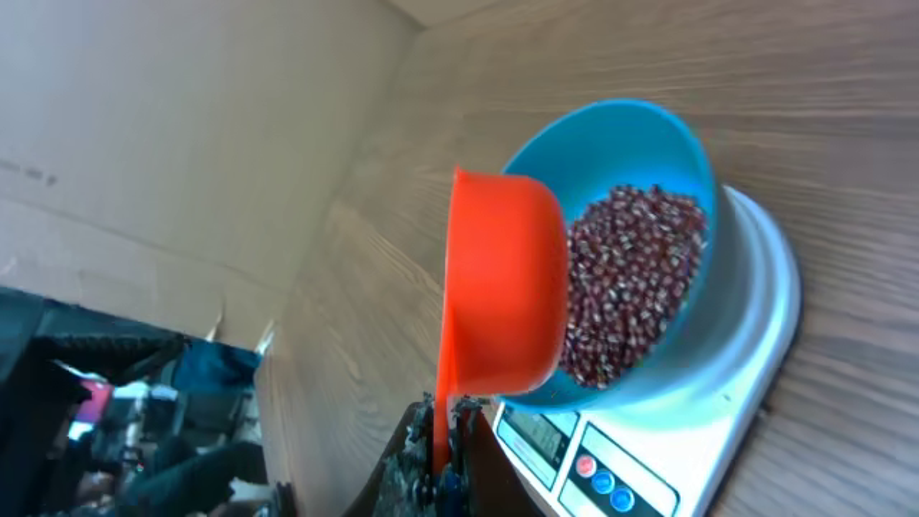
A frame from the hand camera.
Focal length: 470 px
gripper to the white scale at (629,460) move?? left right up down fwd back
Report lengths in millimetres.
Answer: Right by 95 millimeters, down by 137 millimeters and forward by 115 millimeters
Find the gripper-frame vertical offset from the pointing axis to the blue bowl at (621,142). Report lengths in millimetres.
Answer: Up by 19 millimeters
how much do we translate the arm in the plane perpendicular to the gripper's axis to target the orange scoop
Report lengths in millimetres.
Answer: Right by 11 millimeters and up by 20 millimeters
would 100 millimeters of forward travel leave the gripper short of the blue bowl
Write 1 for yes and 0 for no.
Answer: 1
how far left-right is the blue bowl relative to the hand
Report lengths in millimetres.
Answer: Right by 93 millimeters
